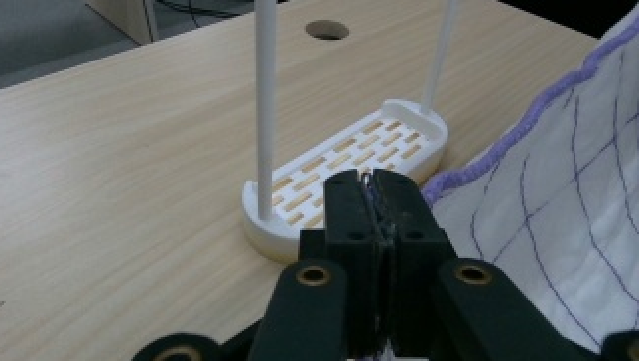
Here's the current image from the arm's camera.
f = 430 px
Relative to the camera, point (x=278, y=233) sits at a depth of 23cm.
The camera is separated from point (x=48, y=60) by 155cm.
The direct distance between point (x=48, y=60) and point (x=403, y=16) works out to 151cm.
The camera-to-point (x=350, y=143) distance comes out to 31cm.
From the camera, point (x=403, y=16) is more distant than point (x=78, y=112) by 17cm.
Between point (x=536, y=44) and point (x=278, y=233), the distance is 41cm.
